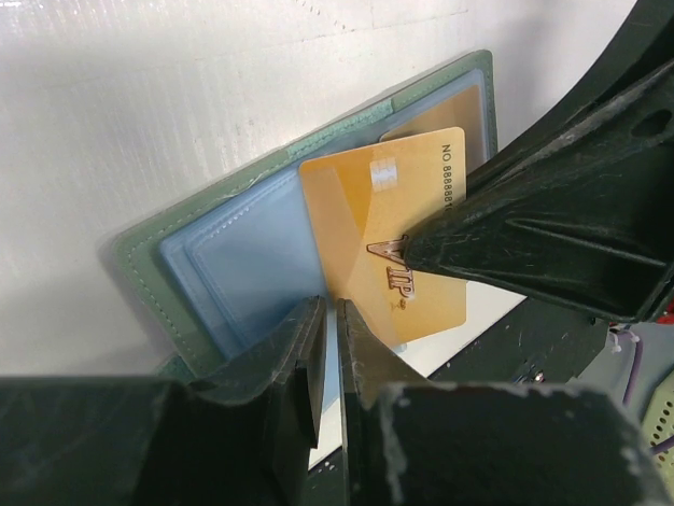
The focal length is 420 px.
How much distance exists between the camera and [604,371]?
427 millimetres

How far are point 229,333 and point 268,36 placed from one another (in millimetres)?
90

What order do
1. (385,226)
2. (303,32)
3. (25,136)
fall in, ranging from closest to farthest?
(25,136) → (303,32) → (385,226)

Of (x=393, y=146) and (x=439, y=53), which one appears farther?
(x=439, y=53)

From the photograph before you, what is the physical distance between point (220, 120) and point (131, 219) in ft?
0.118

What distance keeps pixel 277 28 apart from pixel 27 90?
64 millimetres

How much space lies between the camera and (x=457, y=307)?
0.555ft

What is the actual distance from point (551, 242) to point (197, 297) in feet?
0.382

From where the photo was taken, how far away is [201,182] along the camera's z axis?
0.120m

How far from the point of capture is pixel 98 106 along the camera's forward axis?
0.099 meters

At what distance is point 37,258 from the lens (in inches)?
3.96

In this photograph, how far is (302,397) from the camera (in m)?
0.101

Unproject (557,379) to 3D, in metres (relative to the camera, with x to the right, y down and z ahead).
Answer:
(0.183, 0.105, 0.344)

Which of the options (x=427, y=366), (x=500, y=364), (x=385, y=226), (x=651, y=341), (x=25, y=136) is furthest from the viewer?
(x=651, y=341)

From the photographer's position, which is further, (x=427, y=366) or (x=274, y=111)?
(x=427, y=366)

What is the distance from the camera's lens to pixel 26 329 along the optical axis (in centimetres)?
10.3

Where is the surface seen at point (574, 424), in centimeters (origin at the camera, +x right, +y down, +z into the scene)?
(1.8, 1.3, 3.1)

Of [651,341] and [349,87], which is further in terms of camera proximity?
[651,341]

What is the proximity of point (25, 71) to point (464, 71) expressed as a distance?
14.6cm

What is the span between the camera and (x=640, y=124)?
11.7cm

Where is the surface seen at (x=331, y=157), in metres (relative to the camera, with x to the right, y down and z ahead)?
(-0.002, -0.030, 0.134)

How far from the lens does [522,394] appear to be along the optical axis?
0.108ft

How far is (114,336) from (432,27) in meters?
0.149
